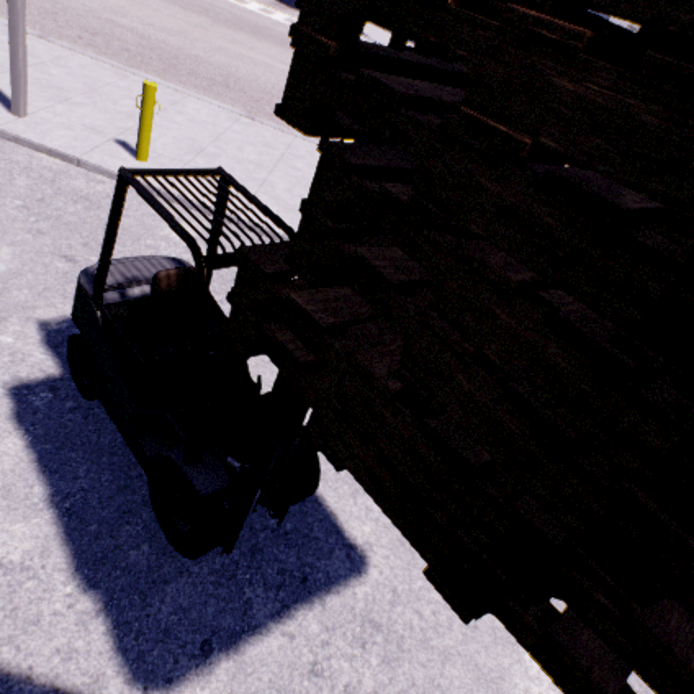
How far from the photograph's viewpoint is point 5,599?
10.4 ft

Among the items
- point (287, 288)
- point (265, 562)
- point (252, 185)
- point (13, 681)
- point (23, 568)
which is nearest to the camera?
point (287, 288)

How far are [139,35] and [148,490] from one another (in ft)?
53.3

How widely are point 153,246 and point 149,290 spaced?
3.00m

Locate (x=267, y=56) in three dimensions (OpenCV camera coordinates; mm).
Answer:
(-3001, -10536, 19257)

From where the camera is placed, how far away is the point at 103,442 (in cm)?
433

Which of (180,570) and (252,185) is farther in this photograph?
(252,185)

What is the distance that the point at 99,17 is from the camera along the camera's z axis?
15606mm

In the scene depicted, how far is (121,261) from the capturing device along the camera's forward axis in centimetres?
440

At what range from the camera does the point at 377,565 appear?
4.44 meters

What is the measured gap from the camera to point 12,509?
361cm

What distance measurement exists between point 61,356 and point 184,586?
2.62 m

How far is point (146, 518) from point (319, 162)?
3.39 metres

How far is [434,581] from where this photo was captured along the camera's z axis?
1503mm

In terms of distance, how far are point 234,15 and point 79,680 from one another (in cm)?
2683

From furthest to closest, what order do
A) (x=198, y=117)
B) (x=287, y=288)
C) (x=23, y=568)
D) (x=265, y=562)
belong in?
1. (x=198, y=117)
2. (x=265, y=562)
3. (x=23, y=568)
4. (x=287, y=288)

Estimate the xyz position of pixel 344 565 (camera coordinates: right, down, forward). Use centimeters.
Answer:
(-4, 183, 432)

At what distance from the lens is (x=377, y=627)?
4.01 meters

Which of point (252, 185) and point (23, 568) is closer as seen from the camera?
point (23, 568)

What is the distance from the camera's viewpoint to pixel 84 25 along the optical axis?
567 inches

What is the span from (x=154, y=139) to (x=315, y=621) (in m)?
8.60

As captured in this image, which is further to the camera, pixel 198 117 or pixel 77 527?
pixel 198 117

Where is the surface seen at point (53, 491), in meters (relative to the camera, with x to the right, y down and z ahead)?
(-2.29, 1.13, 3.83)
